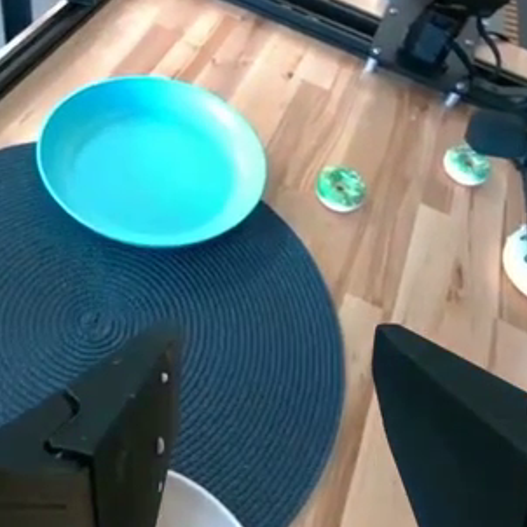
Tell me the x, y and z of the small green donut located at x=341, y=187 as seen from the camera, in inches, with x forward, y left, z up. 22.1, -4.0, 2.6
